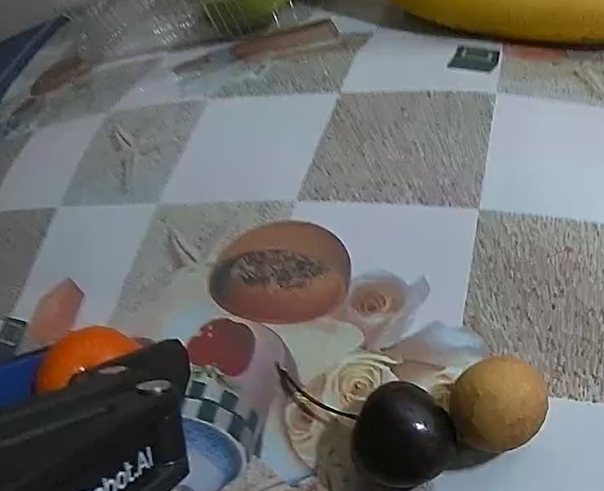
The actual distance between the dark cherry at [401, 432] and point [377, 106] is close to 6 in.
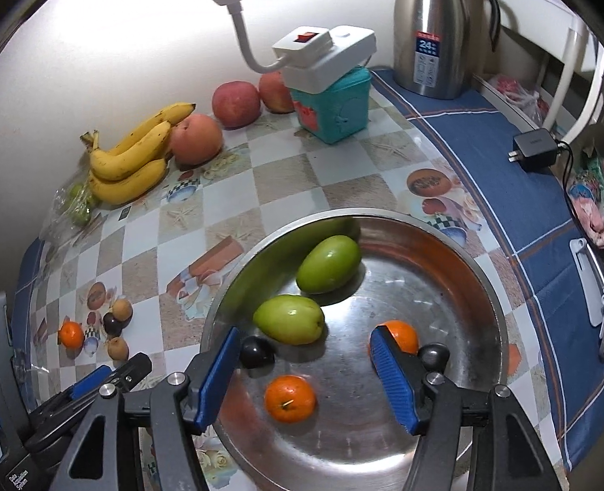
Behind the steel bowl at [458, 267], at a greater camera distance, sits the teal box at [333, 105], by 3 in.
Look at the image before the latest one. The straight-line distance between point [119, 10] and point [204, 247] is 8 in.
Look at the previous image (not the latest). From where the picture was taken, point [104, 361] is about 6 in away.
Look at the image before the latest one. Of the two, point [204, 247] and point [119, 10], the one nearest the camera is point [204, 247].
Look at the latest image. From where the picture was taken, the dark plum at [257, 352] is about 7 in away.
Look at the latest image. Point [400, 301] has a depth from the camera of 8 in.
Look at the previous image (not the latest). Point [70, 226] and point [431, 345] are 7 in apart.
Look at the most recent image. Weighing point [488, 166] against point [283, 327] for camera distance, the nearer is point [283, 327].
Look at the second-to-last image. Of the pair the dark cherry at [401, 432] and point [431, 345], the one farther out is point [431, 345].
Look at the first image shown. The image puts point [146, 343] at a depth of 7 in.
